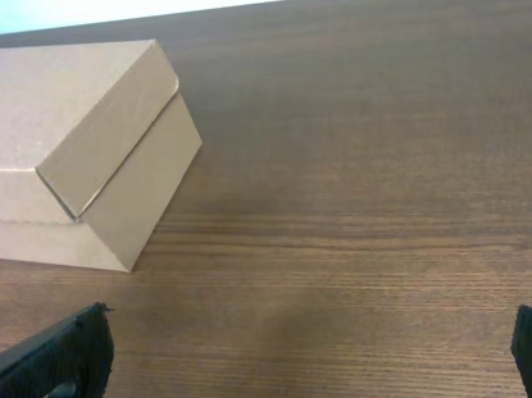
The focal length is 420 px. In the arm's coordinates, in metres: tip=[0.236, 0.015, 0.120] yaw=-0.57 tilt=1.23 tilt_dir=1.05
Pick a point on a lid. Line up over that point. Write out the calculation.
Lid: pixel (33, 114)
Going straight down, the gripper lands: below the image
Error right in the image ≈ -0.176 m
Error up in the image ≈ 0.157 m
Image right, in the arm's axes = (cos(yaw), sin(yaw)) = (cos(-0.57), sin(-0.57)) = (0.842, -0.540)
Image up, in the arm's axes = (-sin(yaw), cos(yaw)) = (0.540, 0.842)
Move = error right × image right + error up × image up = -0.176 × (0.842, -0.540) + 0.157 × (0.540, 0.842) = (-0.063, 0.227) m
Target = tip + move = (0.236, 0.015) + (-0.063, 0.227) = (0.173, 0.242) m
Distance to move = √((-0.063)² + 0.227²) = 0.236 m
Already lined up (within 0.02 m)? 0.236 ≥ 0.02, so no
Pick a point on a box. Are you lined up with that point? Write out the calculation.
Box: pixel (57, 140)
Going straight down, the gripper lands: below the image
Error right in the image ≈ -0.147 m
Error up in the image ≈ 0.127 m
Image right, in the arm's axes = (cos(yaw), sin(yaw)) = (cos(-0.57), sin(-0.57)) = (0.842, -0.540)
Image up, in the arm's axes = (-sin(yaw), cos(yaw)) = (0.540, 0.842)
Move = error right × image right + error up × image up = -0.147 × (0.842, -0.540) + 0.127 × (0.540, 0.842) = (-0.055, 0.186) m
Target = tip + move = (0.236, 0.015) + (-0.055, 0.186) = (0.181, 0.201) m
Distance to move = √((-0.055)² + 0.186²) = 0.194 m
Lined up (within 0.02 m)? 0.194 ≥ 0.02, so no
